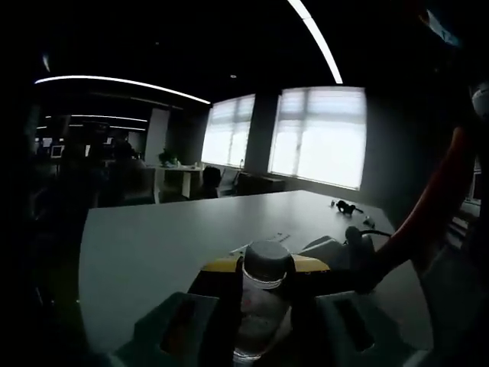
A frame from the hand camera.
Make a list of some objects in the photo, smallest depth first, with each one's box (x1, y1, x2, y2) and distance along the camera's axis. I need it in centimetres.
1. small black object: [336, 200, 364, 216], 120.7 cm
2. office chair: [121, 167, 159, 206], 138.4 cm
3. office chair: [219, 168, 241, 196], 271.7 cm
4. green potted plant: [158, 149, 178, 167], 301.7 cm
5. white desk: [148, 166, 202, 198], 306.8 cm

